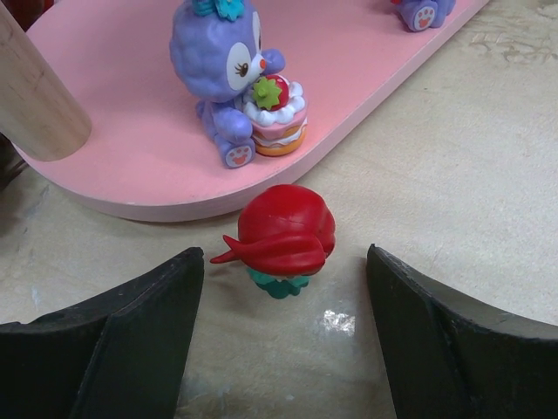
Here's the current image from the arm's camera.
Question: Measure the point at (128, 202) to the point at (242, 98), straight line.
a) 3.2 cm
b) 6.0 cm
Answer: b

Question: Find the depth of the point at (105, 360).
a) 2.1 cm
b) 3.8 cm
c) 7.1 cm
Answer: c

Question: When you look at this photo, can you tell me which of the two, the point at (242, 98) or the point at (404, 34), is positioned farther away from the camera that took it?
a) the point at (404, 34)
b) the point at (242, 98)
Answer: a

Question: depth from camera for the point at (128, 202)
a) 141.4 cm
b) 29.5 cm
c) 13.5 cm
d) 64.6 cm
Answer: c

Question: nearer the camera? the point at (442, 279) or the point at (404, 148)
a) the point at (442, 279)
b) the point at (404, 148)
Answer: a

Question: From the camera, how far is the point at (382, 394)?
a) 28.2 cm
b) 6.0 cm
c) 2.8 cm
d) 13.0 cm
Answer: d

